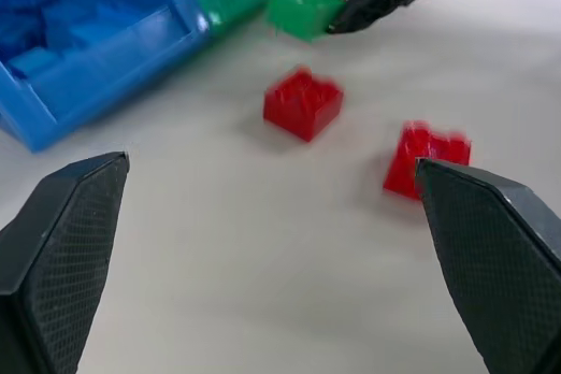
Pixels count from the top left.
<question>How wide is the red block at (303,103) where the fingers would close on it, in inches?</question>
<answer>1.4 in</answer>
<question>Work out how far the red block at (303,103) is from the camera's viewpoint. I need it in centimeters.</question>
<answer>21.9 cm</answer>
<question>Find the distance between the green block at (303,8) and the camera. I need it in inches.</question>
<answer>9.8 in</answer>
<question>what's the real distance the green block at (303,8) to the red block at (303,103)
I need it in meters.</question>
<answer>0.065 m</answer>
